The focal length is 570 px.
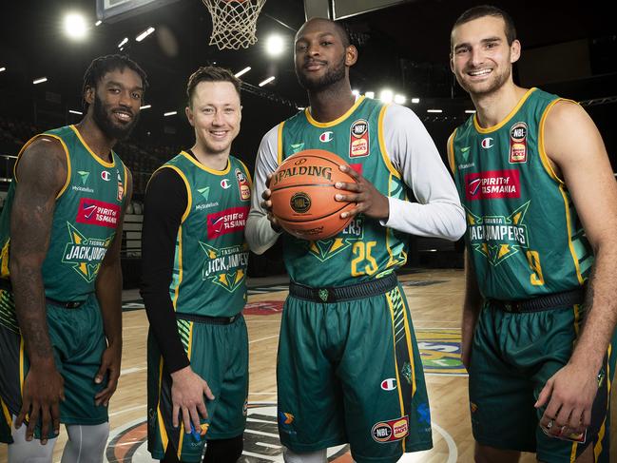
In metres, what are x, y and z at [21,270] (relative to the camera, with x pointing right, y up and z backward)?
(-1.01, -0.14, -2.01)

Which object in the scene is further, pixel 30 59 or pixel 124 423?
pixel 30 59

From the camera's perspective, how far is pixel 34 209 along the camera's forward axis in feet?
6.68

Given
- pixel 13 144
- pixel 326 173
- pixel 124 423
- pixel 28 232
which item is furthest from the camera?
pixel 13 144

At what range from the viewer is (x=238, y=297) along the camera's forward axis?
2.24m

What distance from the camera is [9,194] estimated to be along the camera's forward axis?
2223 millimetres

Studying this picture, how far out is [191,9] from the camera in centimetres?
1070

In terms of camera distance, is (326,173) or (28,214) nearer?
(326,173)

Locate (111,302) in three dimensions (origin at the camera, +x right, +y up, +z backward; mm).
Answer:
(-846, -306, -2461)

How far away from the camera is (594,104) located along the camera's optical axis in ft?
47.8

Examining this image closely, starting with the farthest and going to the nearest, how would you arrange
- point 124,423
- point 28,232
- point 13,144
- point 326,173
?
1. point 13,144
2. point 124,423
3. point 28,232
4. point 326,173

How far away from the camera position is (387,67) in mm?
14406

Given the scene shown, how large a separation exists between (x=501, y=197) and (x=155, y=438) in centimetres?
146

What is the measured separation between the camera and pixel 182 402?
186 cm

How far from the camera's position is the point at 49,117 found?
1692 centimetres

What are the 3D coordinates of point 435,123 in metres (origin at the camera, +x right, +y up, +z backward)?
(4.09, 3.48, -18.39)

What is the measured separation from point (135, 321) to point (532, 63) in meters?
8.01

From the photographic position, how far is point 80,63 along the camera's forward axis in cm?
1423

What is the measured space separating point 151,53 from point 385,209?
13.0m

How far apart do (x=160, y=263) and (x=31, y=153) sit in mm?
691

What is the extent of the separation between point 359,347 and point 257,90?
1366 cm

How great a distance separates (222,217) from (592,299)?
4.26ft

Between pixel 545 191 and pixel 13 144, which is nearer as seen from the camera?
pixel 545 191
